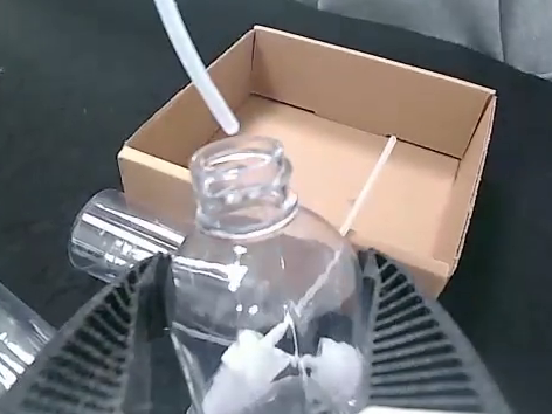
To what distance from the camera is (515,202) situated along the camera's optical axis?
1.058 ft

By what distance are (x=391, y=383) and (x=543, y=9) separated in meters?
0.395

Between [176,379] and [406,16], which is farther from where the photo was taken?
[406,16]

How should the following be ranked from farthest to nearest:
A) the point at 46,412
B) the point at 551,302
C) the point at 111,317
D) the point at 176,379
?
the point at 551,302
the point at 176,379
the point at 111,317
the point at 46,412

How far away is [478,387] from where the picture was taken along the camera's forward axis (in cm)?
9.0

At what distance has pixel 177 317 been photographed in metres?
0.122

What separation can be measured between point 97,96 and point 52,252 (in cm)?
14.4

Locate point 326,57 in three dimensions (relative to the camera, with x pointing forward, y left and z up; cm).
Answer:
(34.5, -3.3, 9.7)

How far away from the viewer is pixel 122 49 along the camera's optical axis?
0.416 m

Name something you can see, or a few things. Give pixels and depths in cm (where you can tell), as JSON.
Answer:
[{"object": "clear bottle", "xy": [253, 269]}, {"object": "loose tube", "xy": [370, 185], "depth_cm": 32.4}]

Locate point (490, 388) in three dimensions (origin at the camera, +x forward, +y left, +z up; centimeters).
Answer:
(9.1, -3.5, -3.0)

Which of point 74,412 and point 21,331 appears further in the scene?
point 21,331

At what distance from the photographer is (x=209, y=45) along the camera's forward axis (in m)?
0.431

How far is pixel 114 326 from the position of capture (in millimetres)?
105

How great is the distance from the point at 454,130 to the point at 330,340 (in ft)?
0.836

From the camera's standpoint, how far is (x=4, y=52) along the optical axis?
1.315ft

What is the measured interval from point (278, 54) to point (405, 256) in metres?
0.190

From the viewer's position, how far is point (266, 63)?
1.196ft
